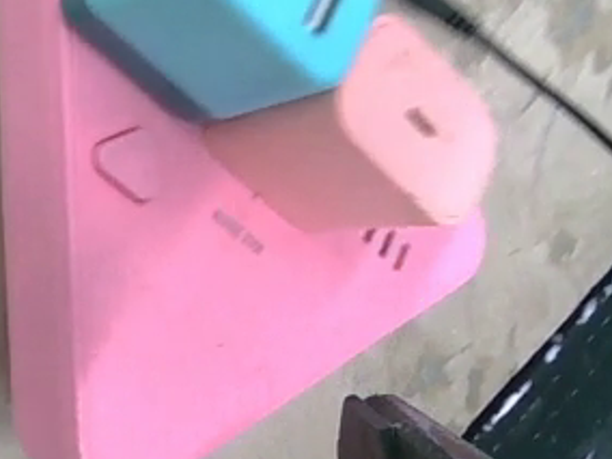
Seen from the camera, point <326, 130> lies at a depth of 173 millimeters.
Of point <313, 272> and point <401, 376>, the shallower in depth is point <313, 272>.
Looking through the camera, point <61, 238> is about 179 millimeters away.
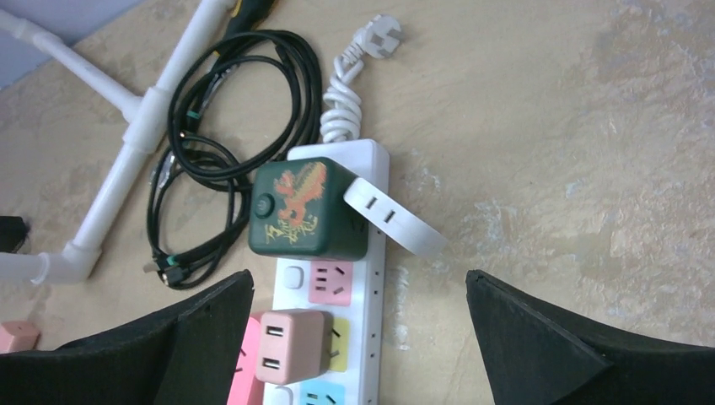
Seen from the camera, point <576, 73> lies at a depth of 242 millimeters.
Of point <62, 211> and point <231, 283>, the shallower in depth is point <231, 283>.
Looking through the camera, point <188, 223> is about 370 millimeters away.
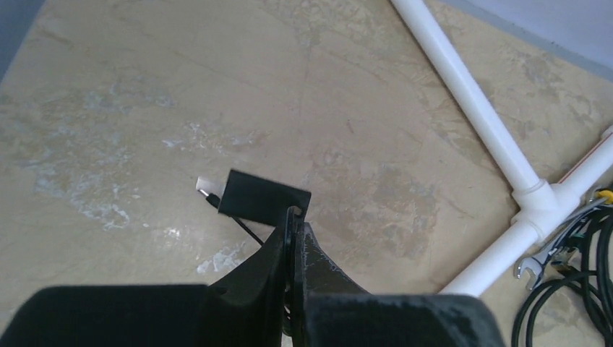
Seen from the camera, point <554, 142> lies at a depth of 367 millimeters.
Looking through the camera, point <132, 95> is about 262 millimeters away.
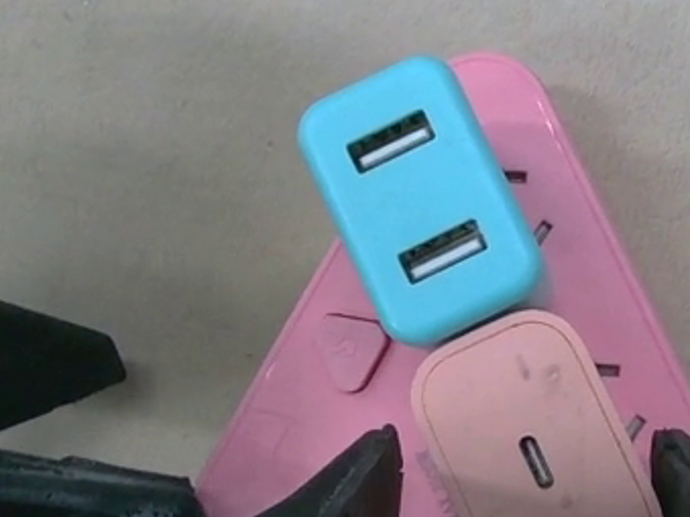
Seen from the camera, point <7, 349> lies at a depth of 195 millimeters.
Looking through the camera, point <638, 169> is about 191 millimeters away.
